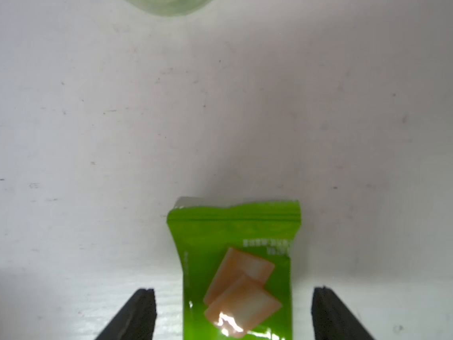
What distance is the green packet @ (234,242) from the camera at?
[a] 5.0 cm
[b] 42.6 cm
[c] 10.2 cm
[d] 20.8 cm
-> c
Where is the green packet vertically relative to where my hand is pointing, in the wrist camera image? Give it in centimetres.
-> Up: 1.3 cm.
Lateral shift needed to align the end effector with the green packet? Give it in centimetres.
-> Right: 0.1 cm.
